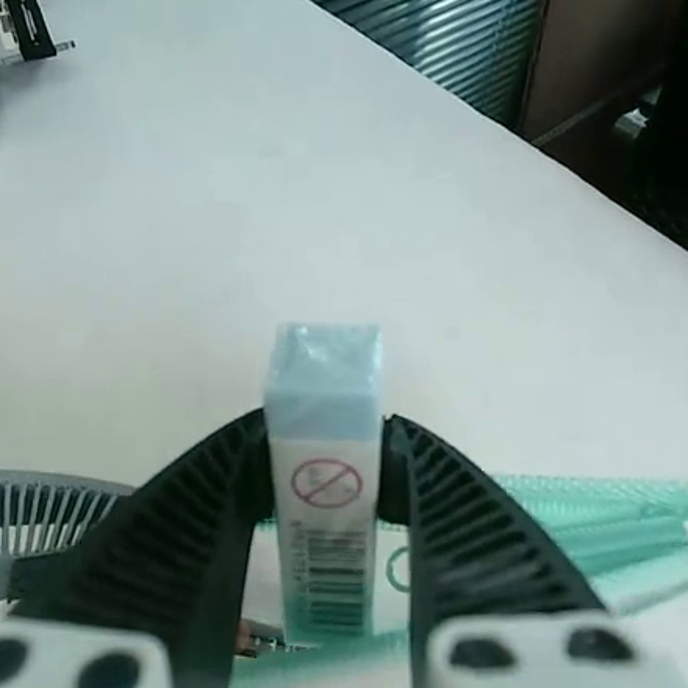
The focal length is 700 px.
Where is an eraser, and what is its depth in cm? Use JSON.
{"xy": [324, 485], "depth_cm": 12.4}
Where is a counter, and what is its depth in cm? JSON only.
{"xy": [222, 180], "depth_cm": 47.7}
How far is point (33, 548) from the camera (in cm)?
16.8
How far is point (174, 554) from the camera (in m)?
0.093
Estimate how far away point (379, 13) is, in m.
0.976
